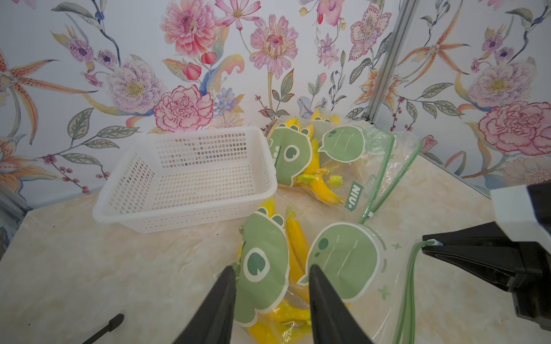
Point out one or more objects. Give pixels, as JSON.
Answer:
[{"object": "white perforated basket", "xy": [178, 214]}]

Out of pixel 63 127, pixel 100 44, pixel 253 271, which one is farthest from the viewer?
pixel 63 127

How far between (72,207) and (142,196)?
18.7 cm

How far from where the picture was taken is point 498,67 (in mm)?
508

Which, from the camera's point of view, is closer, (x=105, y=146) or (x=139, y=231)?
(x=139, y=231)

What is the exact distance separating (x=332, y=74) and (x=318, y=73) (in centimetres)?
6.5

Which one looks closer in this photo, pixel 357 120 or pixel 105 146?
pixel 105 146

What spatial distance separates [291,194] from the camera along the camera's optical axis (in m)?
0.52

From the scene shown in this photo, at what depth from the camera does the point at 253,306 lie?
260 millimetres

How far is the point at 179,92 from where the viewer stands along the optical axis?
0.50 m

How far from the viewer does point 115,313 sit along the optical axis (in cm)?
32.9

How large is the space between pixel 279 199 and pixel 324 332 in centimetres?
43.8

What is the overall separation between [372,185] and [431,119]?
1.443ft

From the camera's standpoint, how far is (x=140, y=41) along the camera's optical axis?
0.41 m

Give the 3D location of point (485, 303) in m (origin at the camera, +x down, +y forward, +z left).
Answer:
(0.230, 0.346, -0.382)

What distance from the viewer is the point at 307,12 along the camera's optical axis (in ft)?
1.74

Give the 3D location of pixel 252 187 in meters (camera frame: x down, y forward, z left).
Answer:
(0.052, 0.536, 0.058)

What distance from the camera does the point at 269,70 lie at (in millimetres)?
573
